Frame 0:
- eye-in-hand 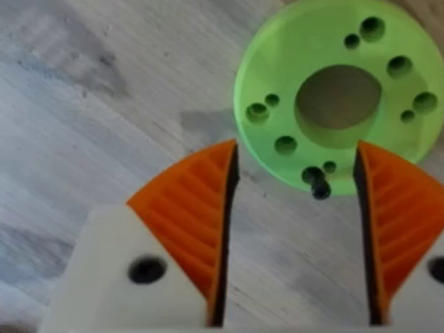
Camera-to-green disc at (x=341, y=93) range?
0.211 m
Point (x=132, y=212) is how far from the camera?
0.139 m
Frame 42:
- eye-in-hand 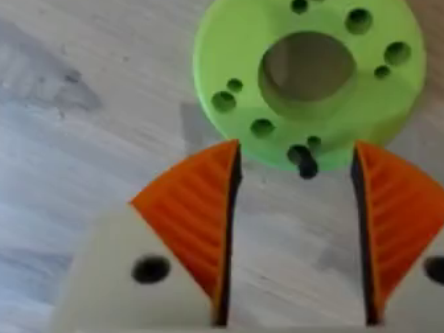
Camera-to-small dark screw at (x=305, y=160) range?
0.193 m
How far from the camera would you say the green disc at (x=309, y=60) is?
0.197 m
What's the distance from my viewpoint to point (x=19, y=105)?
0.237 m
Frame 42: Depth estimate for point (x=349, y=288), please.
0.269 m
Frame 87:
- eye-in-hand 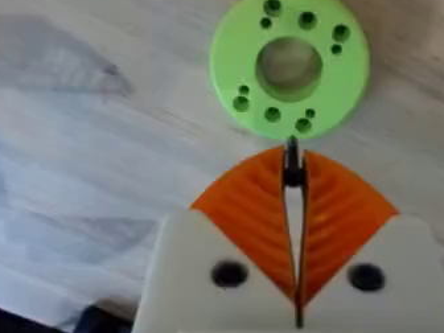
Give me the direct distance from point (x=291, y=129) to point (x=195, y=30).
0.079 m
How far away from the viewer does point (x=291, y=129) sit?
0.279 m
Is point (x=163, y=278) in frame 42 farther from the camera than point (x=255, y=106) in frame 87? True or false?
false
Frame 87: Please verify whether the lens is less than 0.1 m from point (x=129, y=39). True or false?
false
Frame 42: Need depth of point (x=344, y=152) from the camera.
0.198 m
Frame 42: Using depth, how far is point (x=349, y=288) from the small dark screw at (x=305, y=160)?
0.111 m
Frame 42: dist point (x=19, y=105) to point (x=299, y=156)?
0.133 m
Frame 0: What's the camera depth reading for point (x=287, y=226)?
0.254 m
